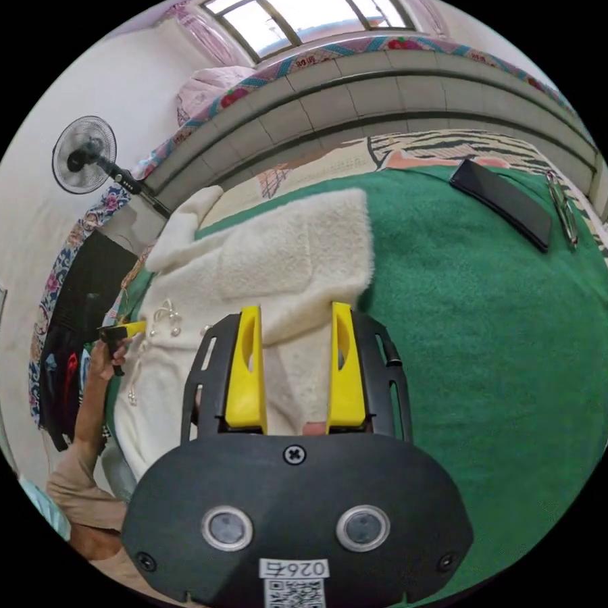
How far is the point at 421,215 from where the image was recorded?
23.5cm

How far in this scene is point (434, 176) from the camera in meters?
0.244

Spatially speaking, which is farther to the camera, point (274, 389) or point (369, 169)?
point (369, 169)

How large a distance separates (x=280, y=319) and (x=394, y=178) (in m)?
0.317

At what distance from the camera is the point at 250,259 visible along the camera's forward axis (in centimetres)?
30.6

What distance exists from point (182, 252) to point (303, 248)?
0.337 meters

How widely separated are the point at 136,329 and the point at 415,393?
0.635 metres

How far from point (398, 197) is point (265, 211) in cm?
28.7

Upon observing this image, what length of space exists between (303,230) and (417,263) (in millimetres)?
170

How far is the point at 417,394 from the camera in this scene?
0.164 metres

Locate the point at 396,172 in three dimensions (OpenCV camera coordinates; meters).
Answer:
(0.174, -0.247, 0.283)

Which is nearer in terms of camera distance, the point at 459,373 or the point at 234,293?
the point at 459,373

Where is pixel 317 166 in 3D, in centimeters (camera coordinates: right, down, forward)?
(3.9, -36.7, 43.3)

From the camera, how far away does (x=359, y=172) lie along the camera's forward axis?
35.4 centimetres

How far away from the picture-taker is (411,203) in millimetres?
247

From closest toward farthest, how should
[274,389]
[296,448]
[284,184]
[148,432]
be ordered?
1. [296,448]
2. [274,389]
3. [148,432]
4. [284,184]

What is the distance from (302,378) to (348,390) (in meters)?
0.150

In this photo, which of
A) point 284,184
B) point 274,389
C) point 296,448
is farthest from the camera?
point 284,184

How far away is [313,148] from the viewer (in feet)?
2.903

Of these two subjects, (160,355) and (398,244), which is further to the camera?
(160,355)

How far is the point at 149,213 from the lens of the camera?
1.240 meters

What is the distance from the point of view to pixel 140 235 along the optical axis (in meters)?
1.184

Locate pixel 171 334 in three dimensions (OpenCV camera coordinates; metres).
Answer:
(-0.305, 0.068, 0.371)
